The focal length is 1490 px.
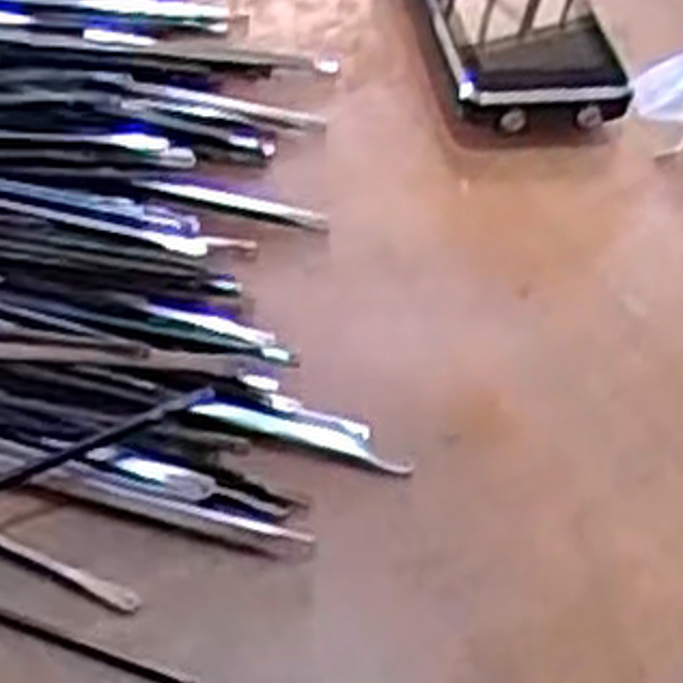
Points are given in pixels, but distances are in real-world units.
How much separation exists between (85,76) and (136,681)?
0.196 meters

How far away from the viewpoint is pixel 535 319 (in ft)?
1.310

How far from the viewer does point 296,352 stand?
0.376 metres

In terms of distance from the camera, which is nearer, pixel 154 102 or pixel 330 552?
pixel 330 552

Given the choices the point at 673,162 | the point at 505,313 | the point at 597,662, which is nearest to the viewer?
the point at 597,662

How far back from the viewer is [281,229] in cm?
41.1

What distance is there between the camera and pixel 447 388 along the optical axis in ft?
1.236

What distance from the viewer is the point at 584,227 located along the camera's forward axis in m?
0.429

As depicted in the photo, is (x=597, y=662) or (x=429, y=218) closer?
(x=597, y=662)

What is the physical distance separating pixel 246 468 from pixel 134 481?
27 millimetres

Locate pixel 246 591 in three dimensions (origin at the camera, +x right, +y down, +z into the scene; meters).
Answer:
(-0.021, 0.055, 0.329)

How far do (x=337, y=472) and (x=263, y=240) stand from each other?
0.263ft

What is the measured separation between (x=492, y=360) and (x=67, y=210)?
118 millimetres

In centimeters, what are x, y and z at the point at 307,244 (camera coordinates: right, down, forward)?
(-1.0, -2.6, 40.7)

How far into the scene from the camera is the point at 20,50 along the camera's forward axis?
435 mm

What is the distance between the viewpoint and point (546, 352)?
1.280ft

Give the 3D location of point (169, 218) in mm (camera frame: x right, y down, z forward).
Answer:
(-47, -33, 400)

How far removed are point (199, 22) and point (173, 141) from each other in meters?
0.068

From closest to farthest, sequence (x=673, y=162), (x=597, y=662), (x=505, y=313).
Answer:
(x=597, y=662), (x=505, y=313), (x=673, y=162)

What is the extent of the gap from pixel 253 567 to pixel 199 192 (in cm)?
12.2

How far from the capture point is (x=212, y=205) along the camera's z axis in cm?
41.0

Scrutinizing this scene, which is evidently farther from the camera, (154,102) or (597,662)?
(154,102)

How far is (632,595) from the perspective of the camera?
1.107ft
